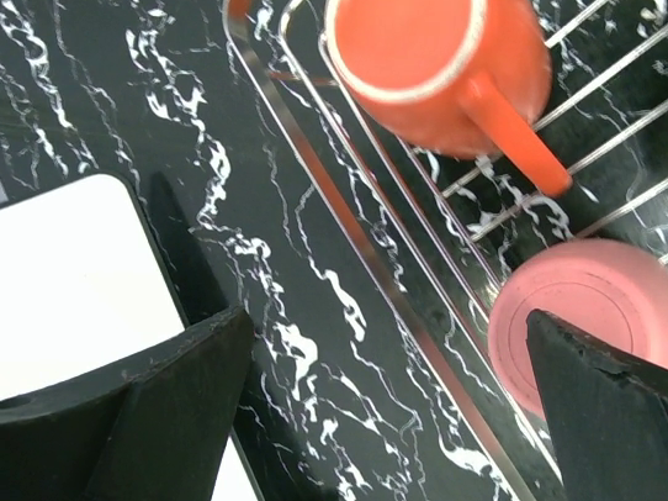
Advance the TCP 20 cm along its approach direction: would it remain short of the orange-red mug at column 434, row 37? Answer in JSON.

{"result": false}

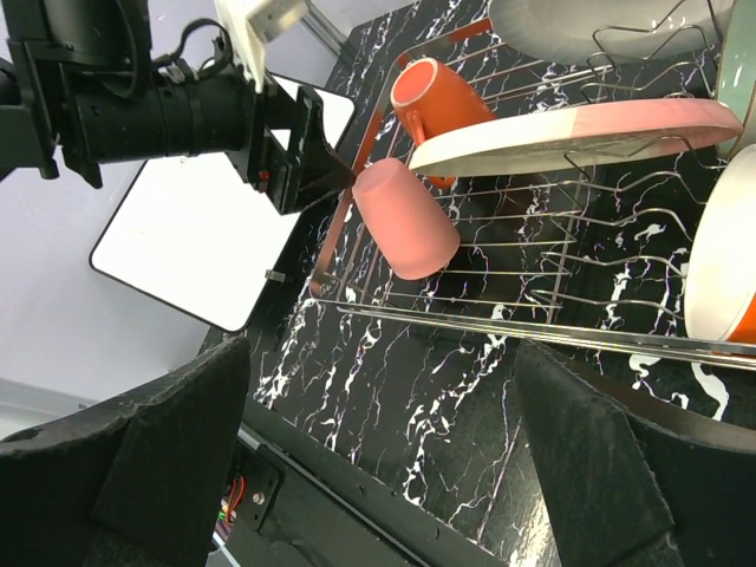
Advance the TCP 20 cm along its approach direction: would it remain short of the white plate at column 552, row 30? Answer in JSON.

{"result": true}

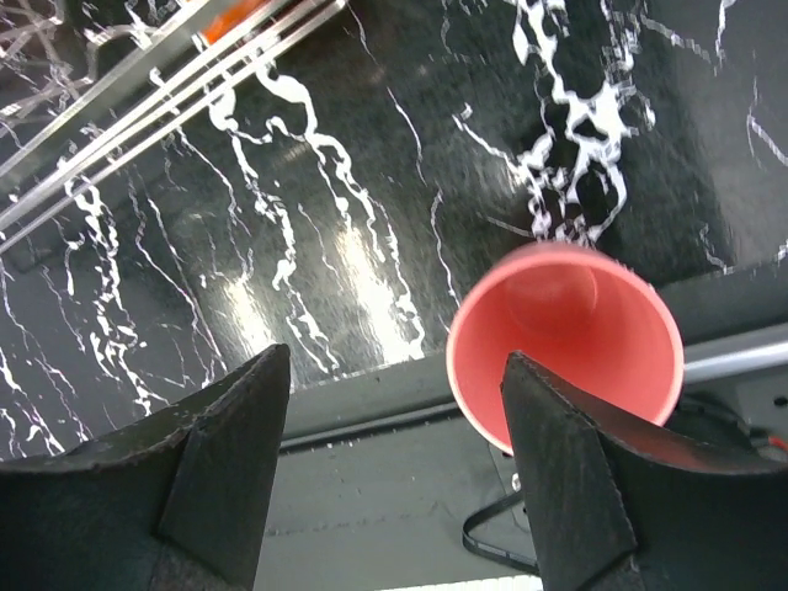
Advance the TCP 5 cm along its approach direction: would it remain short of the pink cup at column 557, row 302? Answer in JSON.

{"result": true}

